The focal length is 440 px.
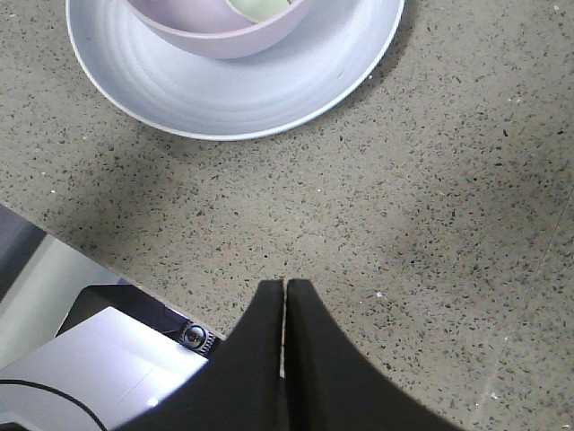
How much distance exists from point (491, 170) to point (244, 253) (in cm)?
15.8

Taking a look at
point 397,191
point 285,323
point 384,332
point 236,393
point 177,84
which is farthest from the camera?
point 177,84

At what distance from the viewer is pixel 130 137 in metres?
0.293

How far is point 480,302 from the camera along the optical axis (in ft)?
0.820

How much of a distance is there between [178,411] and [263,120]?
22.8 centimetres

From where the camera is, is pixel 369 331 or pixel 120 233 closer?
pixel 369 331

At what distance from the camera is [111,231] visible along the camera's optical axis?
0.275m

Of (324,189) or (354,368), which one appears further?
(324,189)

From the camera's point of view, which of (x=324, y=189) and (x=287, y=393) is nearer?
(x=287, y=393)

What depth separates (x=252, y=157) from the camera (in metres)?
0.283

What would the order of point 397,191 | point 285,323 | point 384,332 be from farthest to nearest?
point 397,191 > point 384,332 > point 285,323

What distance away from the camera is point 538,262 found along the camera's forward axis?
0.254 metres

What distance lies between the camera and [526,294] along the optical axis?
249 millimetres

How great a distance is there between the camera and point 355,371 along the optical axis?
0.247ft

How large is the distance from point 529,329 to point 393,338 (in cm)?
7.4

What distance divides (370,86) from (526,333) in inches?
6.79

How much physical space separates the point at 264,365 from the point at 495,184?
0.765ft

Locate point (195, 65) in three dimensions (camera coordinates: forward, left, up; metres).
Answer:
(0.297, 0.064, 0.090)

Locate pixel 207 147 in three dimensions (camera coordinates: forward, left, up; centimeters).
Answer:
(28.7, 5.4, 3.4)

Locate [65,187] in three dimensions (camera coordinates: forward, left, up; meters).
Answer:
(0.285, 0.144, 0.008)

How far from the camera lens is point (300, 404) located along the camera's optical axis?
0.077 meters

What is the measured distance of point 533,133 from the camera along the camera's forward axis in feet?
0.903

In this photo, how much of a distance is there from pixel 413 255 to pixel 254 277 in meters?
0.094
